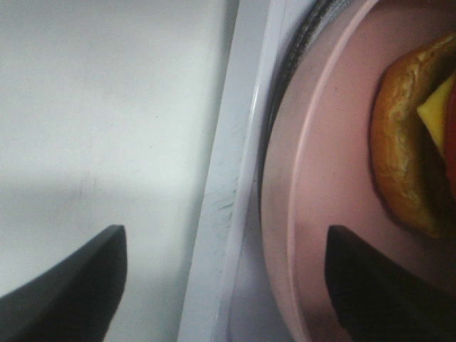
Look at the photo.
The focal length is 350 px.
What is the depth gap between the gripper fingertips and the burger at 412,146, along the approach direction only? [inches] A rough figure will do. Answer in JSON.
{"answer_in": 2}

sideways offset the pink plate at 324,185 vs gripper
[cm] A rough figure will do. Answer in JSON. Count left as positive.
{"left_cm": -5}

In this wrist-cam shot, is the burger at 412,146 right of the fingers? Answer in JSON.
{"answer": true}

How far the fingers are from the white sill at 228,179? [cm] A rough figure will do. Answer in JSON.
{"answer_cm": 5}

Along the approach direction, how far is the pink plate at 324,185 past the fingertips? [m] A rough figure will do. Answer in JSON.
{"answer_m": 0.05}

